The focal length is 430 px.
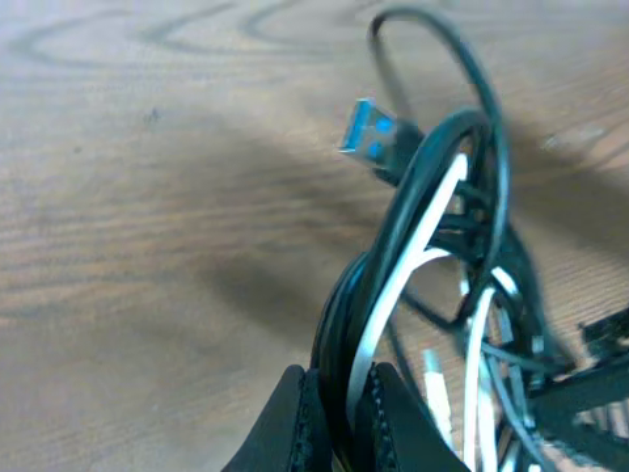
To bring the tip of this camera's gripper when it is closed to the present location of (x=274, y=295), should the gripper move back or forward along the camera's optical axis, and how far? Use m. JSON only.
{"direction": "forward", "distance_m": 0.229}

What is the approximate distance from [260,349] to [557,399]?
21.1 cm

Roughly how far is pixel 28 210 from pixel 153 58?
0.18m

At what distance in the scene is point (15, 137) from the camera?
1.150 ft

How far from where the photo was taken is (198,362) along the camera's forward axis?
29.7 centimetres

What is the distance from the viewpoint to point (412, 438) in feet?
0.20

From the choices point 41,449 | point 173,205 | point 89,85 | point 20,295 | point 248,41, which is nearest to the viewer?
point 41,449

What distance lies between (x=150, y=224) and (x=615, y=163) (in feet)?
1.53

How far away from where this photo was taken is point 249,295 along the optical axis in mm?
322

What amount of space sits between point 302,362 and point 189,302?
0.09 metres

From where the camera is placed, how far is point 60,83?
0.38 m

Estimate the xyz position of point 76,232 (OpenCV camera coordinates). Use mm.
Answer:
(-176, -2, 324)

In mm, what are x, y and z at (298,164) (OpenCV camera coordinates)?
(-14, -63, 378)

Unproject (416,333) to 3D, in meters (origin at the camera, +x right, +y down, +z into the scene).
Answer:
(0.079, 0.076, 0.327)

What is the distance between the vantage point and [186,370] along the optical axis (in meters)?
0.29

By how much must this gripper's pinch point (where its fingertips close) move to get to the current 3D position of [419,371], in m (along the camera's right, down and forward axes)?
(0.075, 0.068, 0.219)

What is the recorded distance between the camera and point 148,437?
0.27m

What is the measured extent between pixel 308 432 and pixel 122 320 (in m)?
0.27

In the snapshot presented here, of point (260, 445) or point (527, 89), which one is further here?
point (527, 89)

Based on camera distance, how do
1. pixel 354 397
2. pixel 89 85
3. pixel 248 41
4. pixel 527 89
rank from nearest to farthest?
pixel 354 397, pixel 89 85, pixel 248 41, pixel 527 89

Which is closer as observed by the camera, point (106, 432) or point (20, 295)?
point (106, 432)

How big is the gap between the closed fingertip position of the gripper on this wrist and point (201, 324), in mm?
231

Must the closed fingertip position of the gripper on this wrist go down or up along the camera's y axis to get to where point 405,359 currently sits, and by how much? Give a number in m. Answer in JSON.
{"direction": "down", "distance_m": 0.059}

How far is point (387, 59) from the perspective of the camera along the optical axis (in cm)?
45.3

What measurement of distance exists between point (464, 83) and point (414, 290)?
0.25m

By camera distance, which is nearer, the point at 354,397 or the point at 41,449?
the point at 354,397

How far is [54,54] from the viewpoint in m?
0.39
